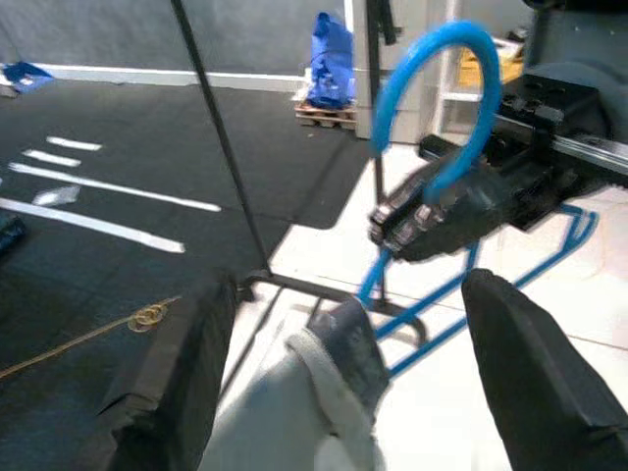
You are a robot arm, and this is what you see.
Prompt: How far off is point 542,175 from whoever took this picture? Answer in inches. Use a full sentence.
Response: Seen from the camera, point 542,175 lies at a depth of 6.3 inches.

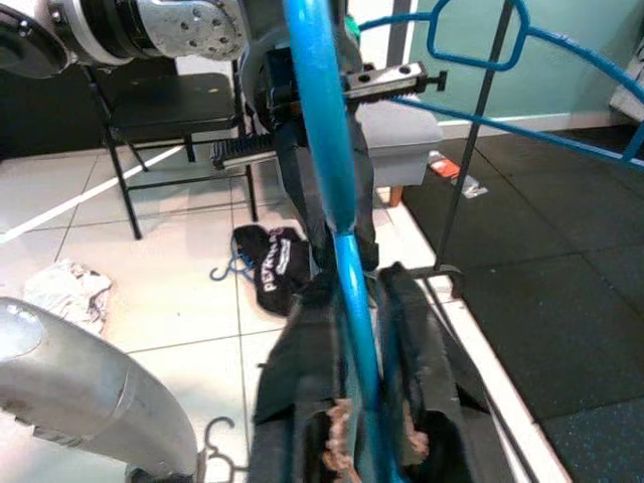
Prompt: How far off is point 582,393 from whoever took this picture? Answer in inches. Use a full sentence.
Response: Seen from the camera, point 582,393 lies at a depth of 36.3 inches.

